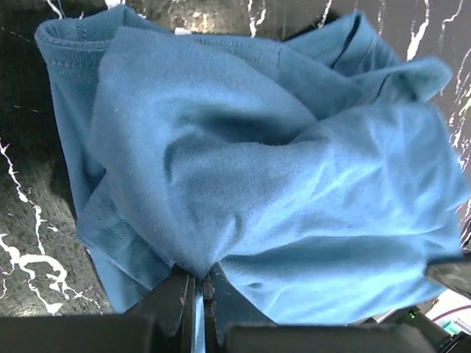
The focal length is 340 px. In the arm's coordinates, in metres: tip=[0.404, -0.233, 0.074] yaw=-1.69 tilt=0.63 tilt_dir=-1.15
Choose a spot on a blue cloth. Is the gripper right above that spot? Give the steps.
Blue cloth: at (293, 162)
Where the gripper would land: (146, 199)
Gap right in the picture: about 0.034 m
Gap up in the picture: about 0.042 m
Picture right, in the arm's axes = (cos(yaw), sin(yaw)) = (cos(-1.69), sin(-1.69)) = (-0.119, -0.993)
Picture up, in the arm's axes = (-sin(yaw), cos(yaw)) = (0.993, -0.119)
Move = gap right * picture right + gap up * picture up = 0.034 * (-0.119, -0.993) + 0.042 * (0.993, -0.119) = (0.038, -0.039) m
Goal = tip + move = (0.404, -0.233) + (0.038, -0.039) = (0.442, -0.272) m
Distance to move = sqrt(0.038^2 + (-0.039)^2) = 0.054 m
Lined up (within 0.02 m)? 0.054 >= 0.02, so no
